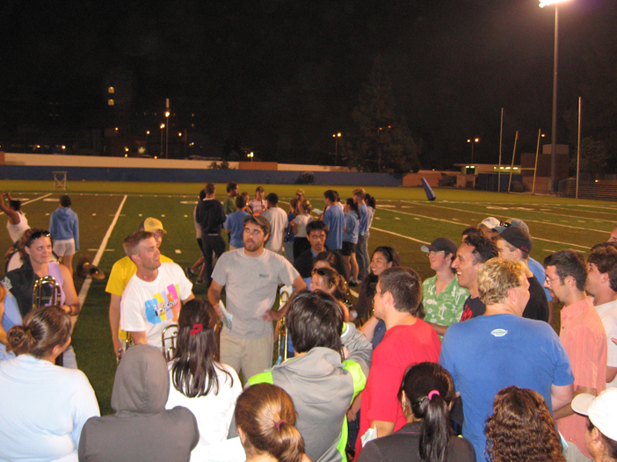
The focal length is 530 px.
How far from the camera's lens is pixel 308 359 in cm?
286

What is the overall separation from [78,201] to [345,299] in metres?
30.0

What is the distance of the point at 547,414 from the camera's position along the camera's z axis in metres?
2.36

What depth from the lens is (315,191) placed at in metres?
50.8

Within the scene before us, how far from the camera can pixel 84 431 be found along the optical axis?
266 centimetres

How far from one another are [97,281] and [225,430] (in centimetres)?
935

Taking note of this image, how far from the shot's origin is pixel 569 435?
353cm

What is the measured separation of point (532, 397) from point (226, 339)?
3456 millimetres

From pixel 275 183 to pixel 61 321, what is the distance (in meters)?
68.1

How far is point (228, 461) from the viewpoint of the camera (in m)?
2.87

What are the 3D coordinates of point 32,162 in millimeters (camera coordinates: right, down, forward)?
(-35538, -8911, 69532)

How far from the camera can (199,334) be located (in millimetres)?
3102

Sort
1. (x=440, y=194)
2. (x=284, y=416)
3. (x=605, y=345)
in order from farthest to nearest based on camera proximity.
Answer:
1. (x=440, y=194)
2. (x=605, y=345)
3. (x=284, y=416)

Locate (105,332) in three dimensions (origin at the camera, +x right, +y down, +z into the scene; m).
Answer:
(-3.04, 1.52, 8.07)

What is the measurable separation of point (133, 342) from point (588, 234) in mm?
20960

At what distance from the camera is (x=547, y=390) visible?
319 cm

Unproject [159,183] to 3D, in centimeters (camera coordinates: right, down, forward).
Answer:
(-1702, -548, 6137)

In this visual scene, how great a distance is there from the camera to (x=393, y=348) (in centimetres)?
316

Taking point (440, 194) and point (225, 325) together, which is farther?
point (440, 194)

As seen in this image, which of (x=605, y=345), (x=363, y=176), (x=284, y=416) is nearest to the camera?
(x=284, y=416)

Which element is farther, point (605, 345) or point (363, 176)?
point (363, 176)

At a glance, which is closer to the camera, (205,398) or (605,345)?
(205,398)

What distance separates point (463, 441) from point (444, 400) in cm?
26
